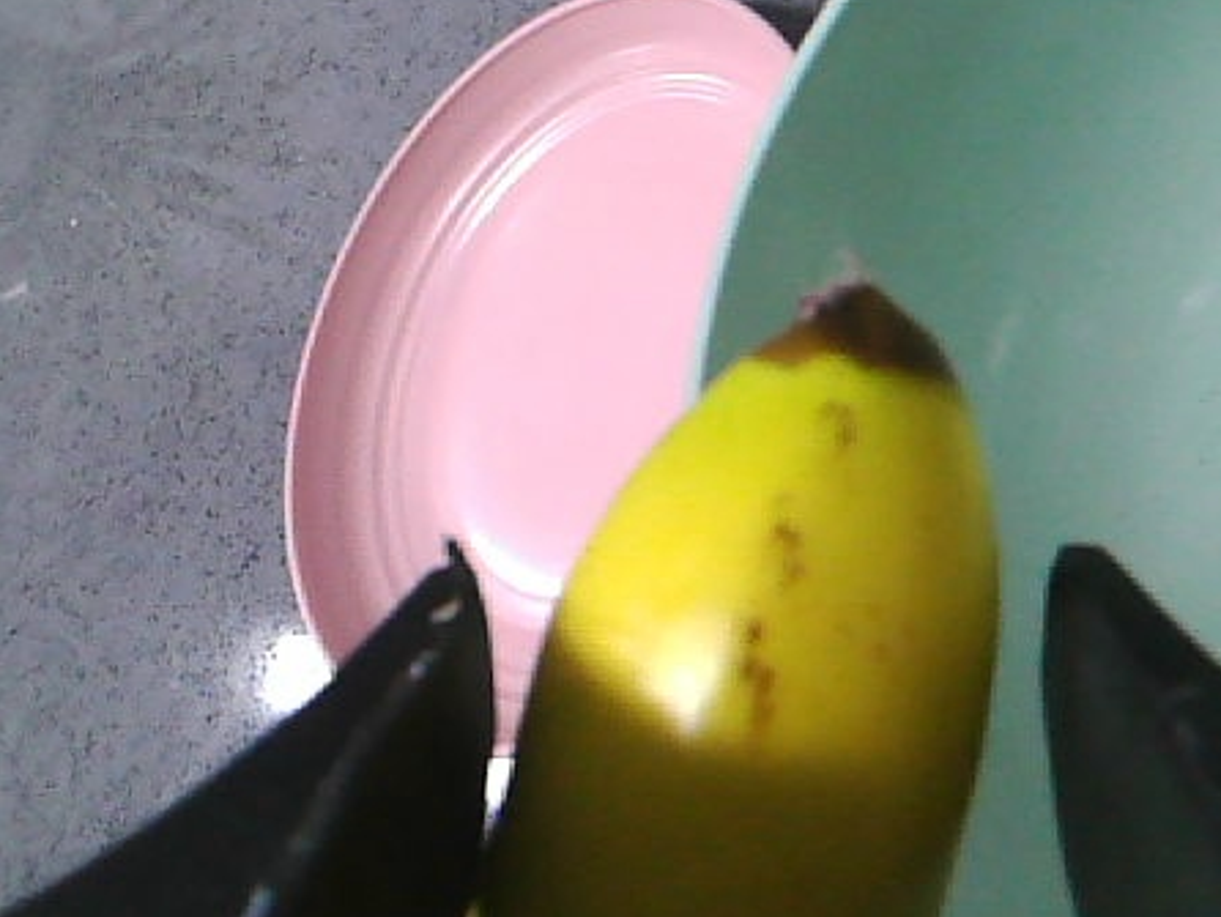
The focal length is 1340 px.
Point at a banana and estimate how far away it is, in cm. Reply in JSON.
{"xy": [748, 745], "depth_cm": 9.2}
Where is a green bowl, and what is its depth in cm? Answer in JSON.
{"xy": [1205, 97], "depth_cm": 22.1}
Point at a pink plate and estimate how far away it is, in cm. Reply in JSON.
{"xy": [505, 340], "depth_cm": 37.5}
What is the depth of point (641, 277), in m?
0.347
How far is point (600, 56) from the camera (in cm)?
37.5
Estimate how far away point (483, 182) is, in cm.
39.4
